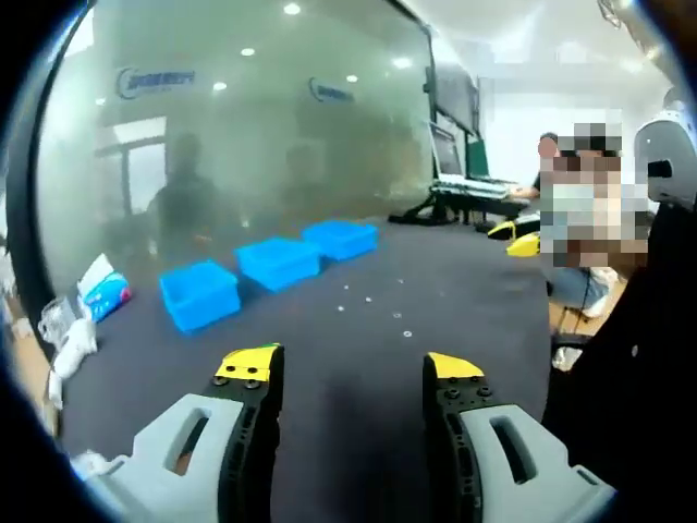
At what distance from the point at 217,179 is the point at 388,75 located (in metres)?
0.988

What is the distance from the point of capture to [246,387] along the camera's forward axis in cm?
6.7

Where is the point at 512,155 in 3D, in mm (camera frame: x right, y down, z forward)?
(1418, -883, 1603)

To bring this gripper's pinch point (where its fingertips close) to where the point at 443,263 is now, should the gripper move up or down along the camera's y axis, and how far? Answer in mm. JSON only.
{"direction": "up", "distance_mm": 29}

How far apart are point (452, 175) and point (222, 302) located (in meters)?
0.932

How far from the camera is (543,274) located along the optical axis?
0.358m

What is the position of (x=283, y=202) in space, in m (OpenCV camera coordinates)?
(-0.228, -0.160, 0.694)

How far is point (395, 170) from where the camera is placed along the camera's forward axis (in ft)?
3.653

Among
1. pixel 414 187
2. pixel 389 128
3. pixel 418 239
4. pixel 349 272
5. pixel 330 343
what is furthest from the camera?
pixel 414 187

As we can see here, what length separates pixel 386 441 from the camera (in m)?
0.131

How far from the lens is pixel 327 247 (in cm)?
53.0

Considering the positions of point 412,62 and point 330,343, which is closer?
point 330,343

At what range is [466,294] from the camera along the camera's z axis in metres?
0.331

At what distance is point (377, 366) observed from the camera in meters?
0.214

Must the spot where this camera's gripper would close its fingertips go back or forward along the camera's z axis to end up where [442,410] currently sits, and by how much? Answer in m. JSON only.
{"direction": "back", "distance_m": 0.064}

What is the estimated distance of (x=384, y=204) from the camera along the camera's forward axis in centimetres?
109.9

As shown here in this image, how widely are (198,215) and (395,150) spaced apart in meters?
0.952

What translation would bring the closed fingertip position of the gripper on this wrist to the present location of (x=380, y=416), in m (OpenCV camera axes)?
(0.023, 0.085, 0.031)

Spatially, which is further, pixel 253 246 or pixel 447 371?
pixel 253 246

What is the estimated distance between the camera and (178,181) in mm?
432

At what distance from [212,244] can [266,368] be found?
0.588 meters

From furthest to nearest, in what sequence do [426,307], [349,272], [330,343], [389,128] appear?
[389,128] > [349,272] > [426,307] > [330,343]

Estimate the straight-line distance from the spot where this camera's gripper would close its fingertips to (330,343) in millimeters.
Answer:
143

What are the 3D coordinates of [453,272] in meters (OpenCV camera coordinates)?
(0.186, 0.038, 0.411)

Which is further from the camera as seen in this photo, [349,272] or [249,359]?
[349,272]

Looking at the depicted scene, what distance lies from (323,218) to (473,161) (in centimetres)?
111.3

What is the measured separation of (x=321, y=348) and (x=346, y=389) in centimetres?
6.8
